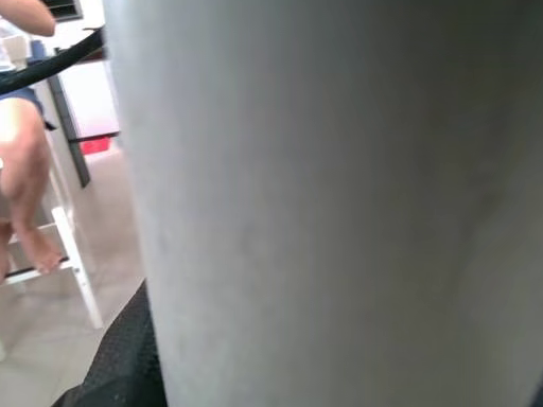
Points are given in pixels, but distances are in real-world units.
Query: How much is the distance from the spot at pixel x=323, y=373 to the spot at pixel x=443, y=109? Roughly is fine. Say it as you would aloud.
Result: four centimetres
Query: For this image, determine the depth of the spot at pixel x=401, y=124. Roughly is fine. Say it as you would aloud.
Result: four centimetres
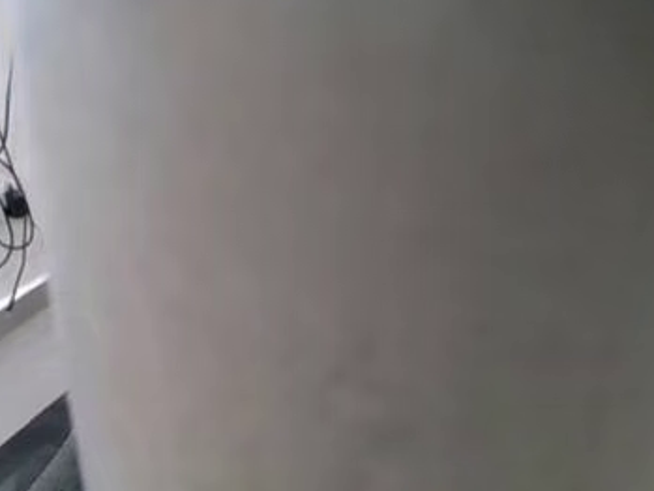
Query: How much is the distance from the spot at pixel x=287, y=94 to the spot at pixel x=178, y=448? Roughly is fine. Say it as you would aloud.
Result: three centimetres
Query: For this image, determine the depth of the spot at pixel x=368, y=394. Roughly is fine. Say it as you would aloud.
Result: five centimetres
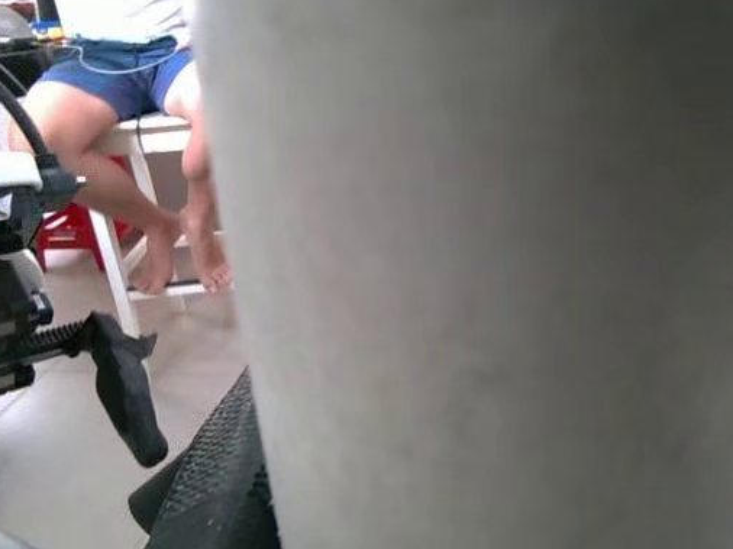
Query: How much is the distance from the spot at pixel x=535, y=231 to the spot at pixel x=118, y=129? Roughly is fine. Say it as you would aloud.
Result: one hundred twenty-two centimetres
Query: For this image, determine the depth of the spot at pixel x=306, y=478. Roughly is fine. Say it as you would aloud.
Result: six centimetres
